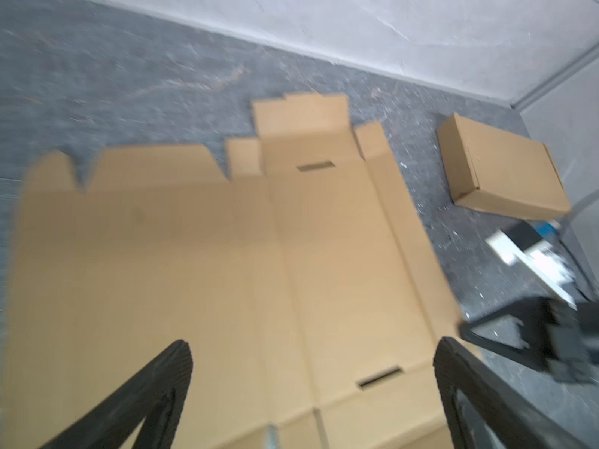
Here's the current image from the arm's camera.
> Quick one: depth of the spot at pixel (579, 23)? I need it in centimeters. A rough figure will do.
49 centimetres
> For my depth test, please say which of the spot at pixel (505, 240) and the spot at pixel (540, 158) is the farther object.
the spot at pixel (540, 158)
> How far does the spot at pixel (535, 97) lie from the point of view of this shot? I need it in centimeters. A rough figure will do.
65 centimetres
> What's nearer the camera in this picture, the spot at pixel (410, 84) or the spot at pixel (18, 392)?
the spot at pixel (18, 392)
